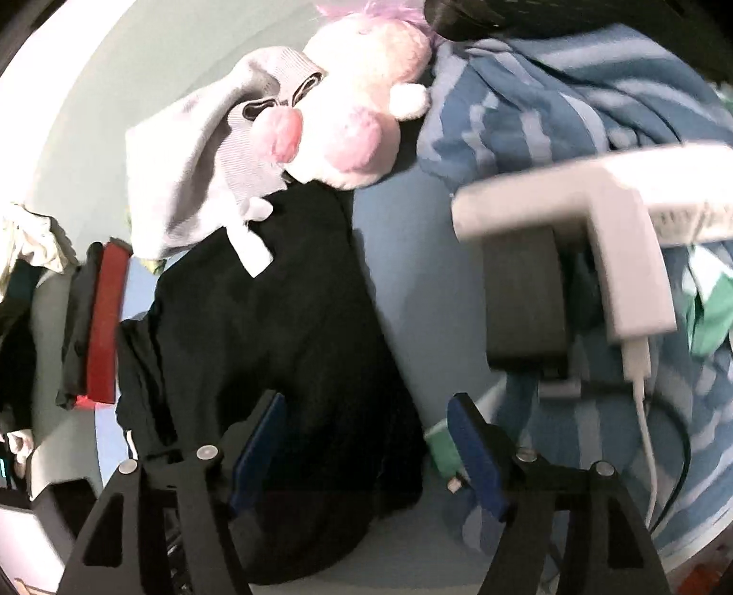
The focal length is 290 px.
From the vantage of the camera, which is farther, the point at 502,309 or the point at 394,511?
the point at 394,511

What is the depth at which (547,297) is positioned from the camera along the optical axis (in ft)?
0.369

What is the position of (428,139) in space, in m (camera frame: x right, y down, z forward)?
(0.047, -0.119, 0.195)

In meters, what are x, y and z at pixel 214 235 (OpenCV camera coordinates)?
(-0.185, -0.077, 0.320)

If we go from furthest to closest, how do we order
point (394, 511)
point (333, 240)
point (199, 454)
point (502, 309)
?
point (333, 240) → point (394, 511) → point (502, 309) → point (199, 454)

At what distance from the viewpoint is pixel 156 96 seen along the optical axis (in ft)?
1.160

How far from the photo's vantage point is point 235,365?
269 mm

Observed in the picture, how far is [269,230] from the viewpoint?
294mm

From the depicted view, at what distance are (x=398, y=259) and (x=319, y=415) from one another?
0.458 feet

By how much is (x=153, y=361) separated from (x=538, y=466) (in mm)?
457

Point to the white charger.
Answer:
(623,250)

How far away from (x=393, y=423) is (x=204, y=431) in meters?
0.228

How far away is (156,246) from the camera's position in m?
0.293

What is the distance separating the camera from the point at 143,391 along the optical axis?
32.1cm

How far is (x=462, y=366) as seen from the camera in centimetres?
19.5

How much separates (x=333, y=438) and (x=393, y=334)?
0.093 metres

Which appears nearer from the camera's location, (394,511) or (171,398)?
(394,511)

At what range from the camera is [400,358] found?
216 millimetres
